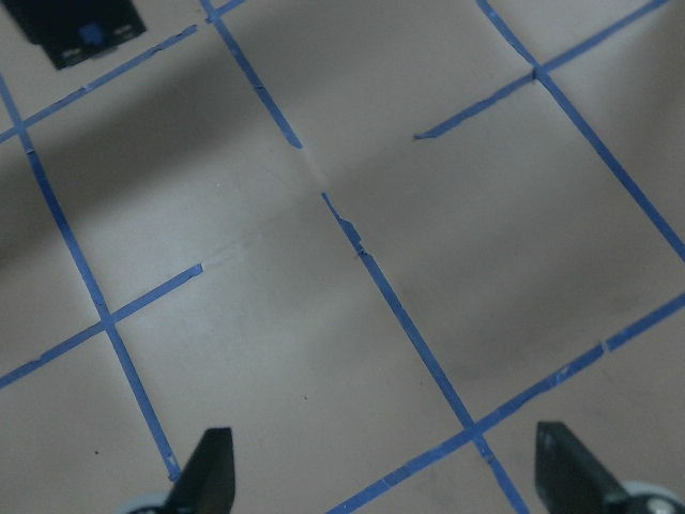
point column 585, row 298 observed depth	16.9in
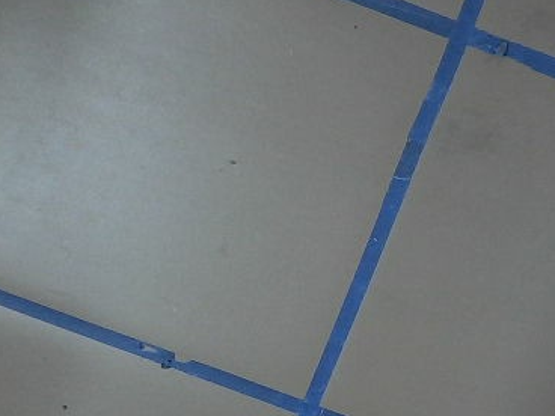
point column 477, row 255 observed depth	15.5in
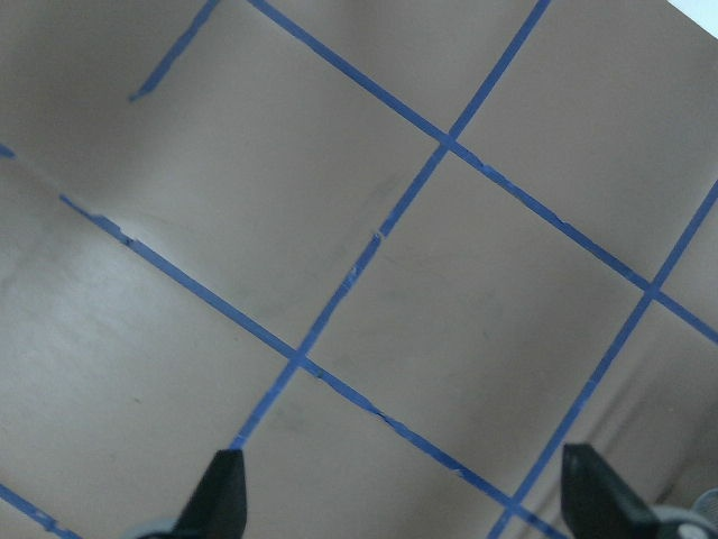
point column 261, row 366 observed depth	18.1in
